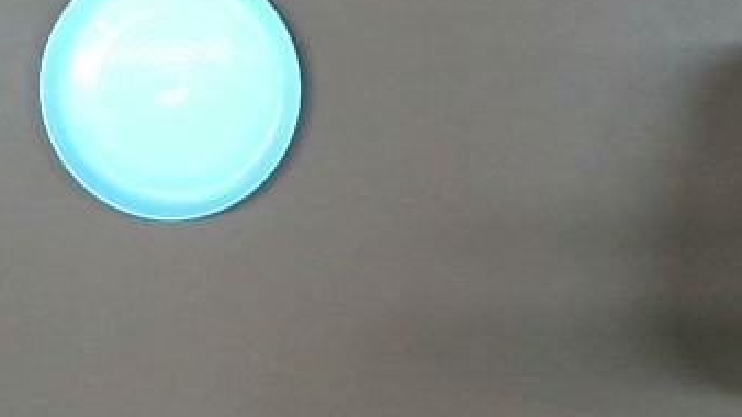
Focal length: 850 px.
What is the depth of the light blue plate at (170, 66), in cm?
61.0
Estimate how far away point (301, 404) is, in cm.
63.6
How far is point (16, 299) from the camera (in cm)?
63.5
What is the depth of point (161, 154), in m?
0.618
